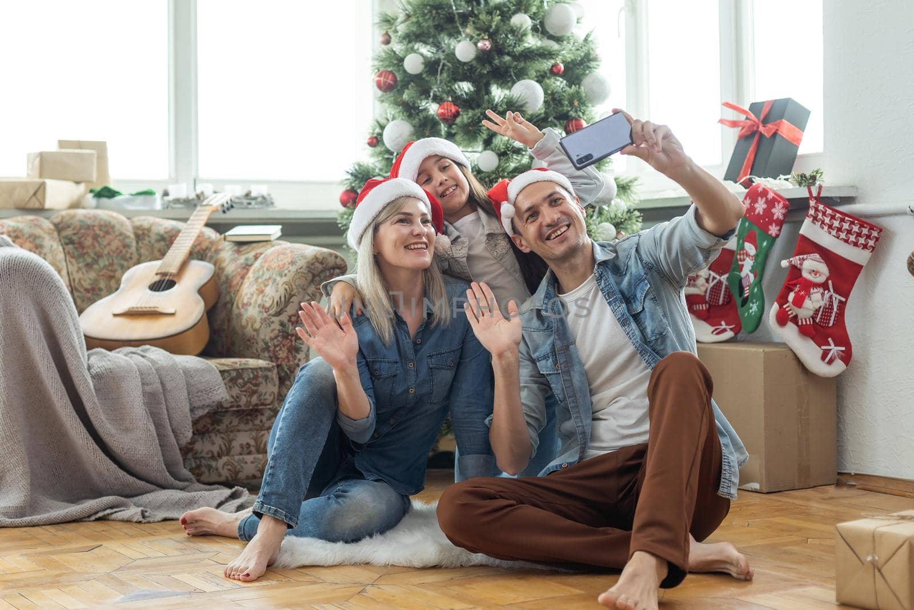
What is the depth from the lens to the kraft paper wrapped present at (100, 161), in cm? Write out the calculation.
Edges: (57, 147), (107, 147)
Physical size across the view ≈ 19.4 cm
Size in the image = 107 − 57 = 50 px
Focal length ≈ 930 px
Distance from the camera = focal length × physical size / size in the image = 930 × 19.4 / 50 = 360.8 cm
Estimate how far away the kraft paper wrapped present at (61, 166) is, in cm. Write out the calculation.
Edges: (26, 166), (96, 166)
Physical size across the view ≈ 25.4 cm
Size in the image = 96 − 26 = 70 px
Distance from the camera = focal length × physical size / size in the image = 930 × 25.4 / 70 = 337.5 cm
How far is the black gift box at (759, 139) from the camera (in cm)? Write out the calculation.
Edges: (718, 122), (807, 122)
Physical size across the view ≈ 27.2 cm
Size in the image = 807 − 718 = 89 px
Distance from the camera = focal length × physical size / size in the image = 930 × 27.2 / 89 = 284.2 cm
